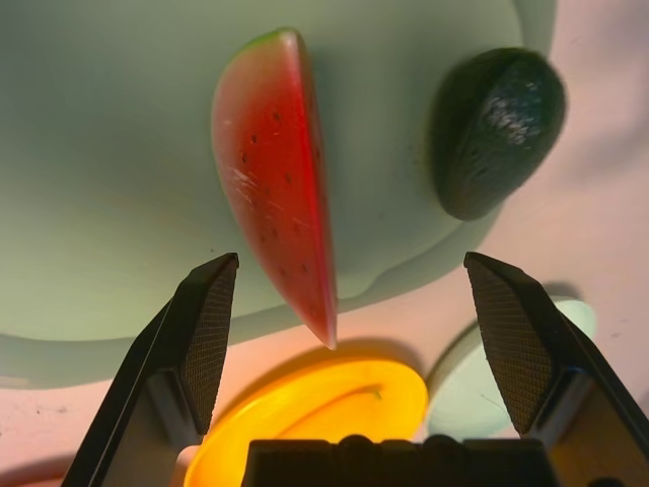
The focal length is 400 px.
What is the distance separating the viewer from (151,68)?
0.513 feet

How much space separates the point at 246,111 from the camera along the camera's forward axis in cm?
14.5

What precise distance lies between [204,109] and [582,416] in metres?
0.17

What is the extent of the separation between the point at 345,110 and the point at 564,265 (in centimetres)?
27.0

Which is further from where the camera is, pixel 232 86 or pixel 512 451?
pixel 232 86

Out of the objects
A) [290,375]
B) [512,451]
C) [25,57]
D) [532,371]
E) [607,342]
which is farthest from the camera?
[607,342]

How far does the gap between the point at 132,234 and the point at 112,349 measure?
74mm

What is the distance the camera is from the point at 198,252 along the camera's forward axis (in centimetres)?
20.7

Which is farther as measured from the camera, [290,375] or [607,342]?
[607,342]

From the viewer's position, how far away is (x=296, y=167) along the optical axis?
14.1cm

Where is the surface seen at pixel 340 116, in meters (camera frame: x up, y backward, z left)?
(0.062, -0.195, -0.010)

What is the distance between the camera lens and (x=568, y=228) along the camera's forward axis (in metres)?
0.32

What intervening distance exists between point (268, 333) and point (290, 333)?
0.02 metres

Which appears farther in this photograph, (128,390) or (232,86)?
(232,86)

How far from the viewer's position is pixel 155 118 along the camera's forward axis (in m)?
0.17

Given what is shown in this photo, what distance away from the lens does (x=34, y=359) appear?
0.20 m

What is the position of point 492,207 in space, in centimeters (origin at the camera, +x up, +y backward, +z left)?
(1.9, -21.3, -9.3)

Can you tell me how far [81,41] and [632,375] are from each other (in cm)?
71.5

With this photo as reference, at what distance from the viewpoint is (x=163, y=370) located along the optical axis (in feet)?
0.26

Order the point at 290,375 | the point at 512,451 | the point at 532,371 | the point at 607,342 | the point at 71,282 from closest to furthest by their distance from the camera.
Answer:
1. the point at 512,451
2. the point at 532,371
3. the point at 71,282
4. the point at 290,375
5. the point at 607,342

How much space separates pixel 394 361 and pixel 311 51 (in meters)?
0.23

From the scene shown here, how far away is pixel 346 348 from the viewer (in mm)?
291

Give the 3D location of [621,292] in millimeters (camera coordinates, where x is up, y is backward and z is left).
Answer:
(-52, -414, -316)
